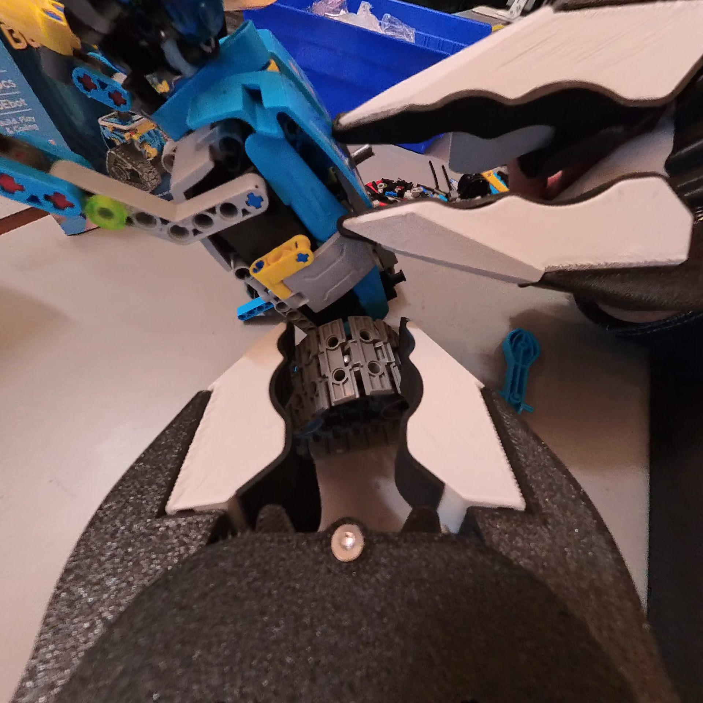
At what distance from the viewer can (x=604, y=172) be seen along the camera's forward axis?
0.105 meters

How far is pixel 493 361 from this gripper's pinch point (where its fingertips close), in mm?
134

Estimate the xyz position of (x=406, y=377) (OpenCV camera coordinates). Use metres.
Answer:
(0.020, 0.010, 0.109)

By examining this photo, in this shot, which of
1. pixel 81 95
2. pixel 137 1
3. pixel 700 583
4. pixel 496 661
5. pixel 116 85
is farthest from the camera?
pixel 81 95

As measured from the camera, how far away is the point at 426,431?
0.078 metres

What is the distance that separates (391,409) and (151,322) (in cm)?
18.6

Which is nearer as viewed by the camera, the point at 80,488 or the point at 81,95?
the point at 80,488

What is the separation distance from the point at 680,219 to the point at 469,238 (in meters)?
0.060

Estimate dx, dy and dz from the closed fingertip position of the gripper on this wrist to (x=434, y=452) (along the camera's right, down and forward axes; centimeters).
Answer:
(2.0, 3.9, -8.0)

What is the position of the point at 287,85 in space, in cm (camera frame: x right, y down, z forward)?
(-1.7, -7.0, 7.7)

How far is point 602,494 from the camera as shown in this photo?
0.594ft

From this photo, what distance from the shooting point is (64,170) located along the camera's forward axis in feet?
0.219

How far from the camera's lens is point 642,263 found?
0.283 ft

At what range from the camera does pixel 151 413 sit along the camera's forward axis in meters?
0.178

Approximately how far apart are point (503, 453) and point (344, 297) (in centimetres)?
9.0

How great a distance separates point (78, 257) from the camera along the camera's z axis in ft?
0.777

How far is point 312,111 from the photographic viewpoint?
83 mm

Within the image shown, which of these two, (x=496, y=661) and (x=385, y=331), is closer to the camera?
(x=496, y=661)

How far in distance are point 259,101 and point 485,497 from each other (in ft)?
0.363

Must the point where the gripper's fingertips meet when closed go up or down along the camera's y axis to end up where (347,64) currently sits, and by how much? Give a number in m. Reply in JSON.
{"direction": "up", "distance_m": 0.337}

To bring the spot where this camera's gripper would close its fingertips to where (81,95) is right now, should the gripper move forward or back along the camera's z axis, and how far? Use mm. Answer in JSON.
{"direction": "forward", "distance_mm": 60}

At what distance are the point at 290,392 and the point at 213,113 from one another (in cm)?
8.8

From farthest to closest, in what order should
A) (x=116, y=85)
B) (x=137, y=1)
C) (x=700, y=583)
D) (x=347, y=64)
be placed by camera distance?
(x=347, y=64) → (x=700, y=583) → (x=116, y=85) → (x=137, y=1)

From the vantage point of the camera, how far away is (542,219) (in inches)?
3.37

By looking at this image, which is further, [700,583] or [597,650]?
[700,583]

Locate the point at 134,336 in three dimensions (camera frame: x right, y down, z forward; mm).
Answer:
(-150, -10, 204)
